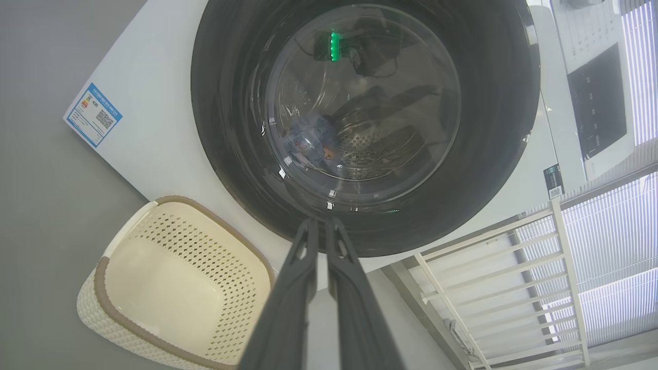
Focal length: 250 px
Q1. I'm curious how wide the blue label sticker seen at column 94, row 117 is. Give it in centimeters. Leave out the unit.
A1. 6.7

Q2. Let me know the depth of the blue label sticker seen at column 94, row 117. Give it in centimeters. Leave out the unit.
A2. 41.5

